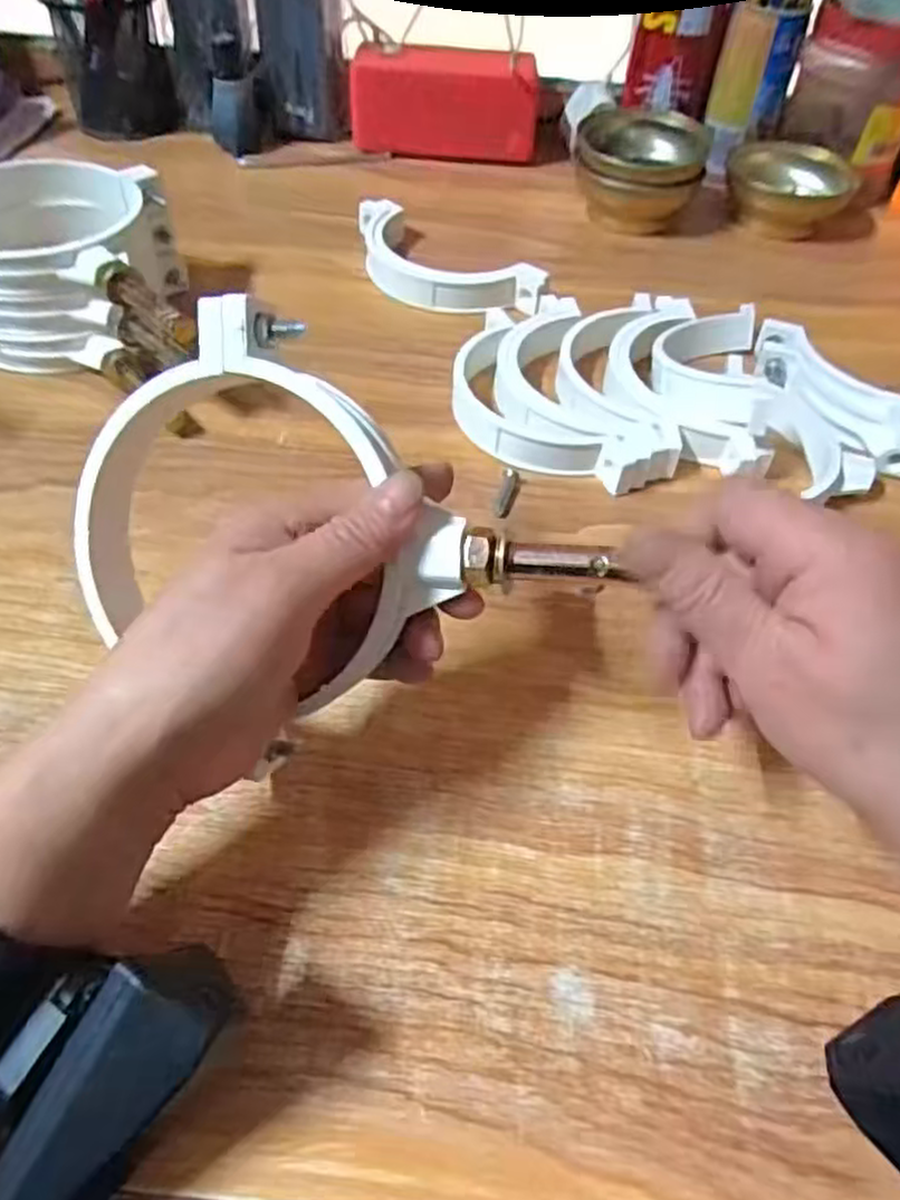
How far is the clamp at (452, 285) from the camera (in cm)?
52.4
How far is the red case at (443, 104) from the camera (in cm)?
64.9
